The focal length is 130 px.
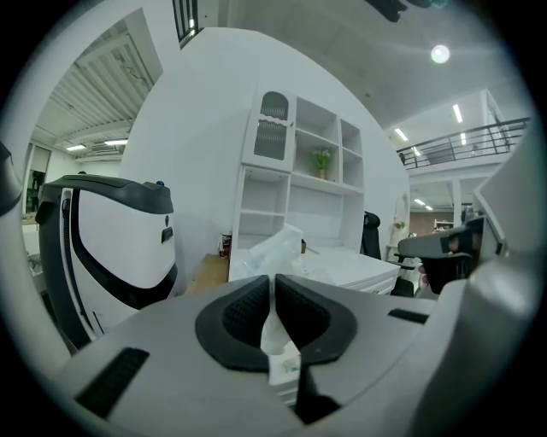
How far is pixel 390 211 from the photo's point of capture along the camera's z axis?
1.44 m

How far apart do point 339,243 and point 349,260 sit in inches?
16.26

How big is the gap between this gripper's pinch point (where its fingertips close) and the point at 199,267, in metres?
0.66

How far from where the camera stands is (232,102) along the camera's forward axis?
82.4 centimetres

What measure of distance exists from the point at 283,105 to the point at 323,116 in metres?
0.41

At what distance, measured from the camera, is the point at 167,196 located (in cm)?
52.0

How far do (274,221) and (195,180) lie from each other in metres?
0.63

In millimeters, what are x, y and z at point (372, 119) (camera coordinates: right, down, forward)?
(1461, -1411, 1328)

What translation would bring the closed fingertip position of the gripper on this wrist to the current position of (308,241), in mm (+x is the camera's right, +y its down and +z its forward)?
(291, 154, 925)

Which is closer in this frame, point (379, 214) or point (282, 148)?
point (282, 148)

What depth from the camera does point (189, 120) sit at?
2.446ft

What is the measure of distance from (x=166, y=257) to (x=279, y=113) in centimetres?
100.6

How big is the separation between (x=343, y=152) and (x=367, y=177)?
641 mm

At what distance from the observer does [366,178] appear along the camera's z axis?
1.25 meters

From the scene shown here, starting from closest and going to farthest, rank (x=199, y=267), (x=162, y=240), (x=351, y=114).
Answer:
(x=162, y=240) → (x=199, y=267) → (x=351, y=114)

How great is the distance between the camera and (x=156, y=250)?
15.63 inches

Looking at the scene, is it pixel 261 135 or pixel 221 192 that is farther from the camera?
pixel 221 192

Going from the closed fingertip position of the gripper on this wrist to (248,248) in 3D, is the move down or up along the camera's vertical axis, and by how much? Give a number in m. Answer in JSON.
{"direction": "down", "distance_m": 0.149}

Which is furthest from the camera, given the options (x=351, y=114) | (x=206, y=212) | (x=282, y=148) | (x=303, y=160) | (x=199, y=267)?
(x=351, y=114)

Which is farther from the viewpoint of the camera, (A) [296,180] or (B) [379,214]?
(B) [379,214]

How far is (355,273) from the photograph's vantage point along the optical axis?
519 mm

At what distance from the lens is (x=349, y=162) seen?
103.2cm

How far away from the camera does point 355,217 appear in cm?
98.3

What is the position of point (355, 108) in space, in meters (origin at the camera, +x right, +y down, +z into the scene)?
(1.109, -1.425, 1.223)

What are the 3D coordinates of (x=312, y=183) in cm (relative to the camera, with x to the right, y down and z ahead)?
(28.9, -23.2, 88.5)

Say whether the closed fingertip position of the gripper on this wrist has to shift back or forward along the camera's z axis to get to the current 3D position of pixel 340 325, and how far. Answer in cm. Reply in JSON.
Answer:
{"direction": "back", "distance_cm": 6.8}

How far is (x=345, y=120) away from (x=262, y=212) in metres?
1.04
